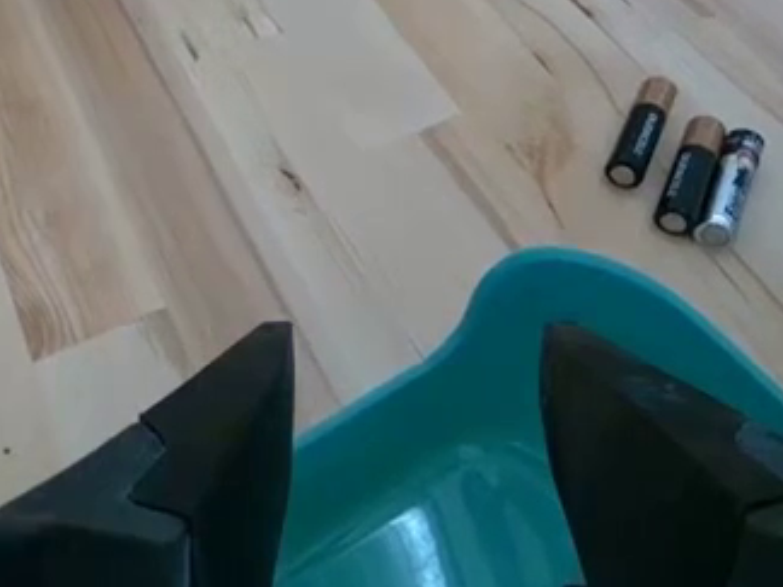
forward gripper travel left to the battery seen at (743, 143): 176 mm
the teal bin seen at (426, 559) left/right from fingers: right: 12 mm
viewer distance to the teal bin seen at (426, 559): 208 mm
required lateral move for the battery seen at (743, 143): right
Image up/down needed from the tool axis for the teal bin seen at (426, 559): down
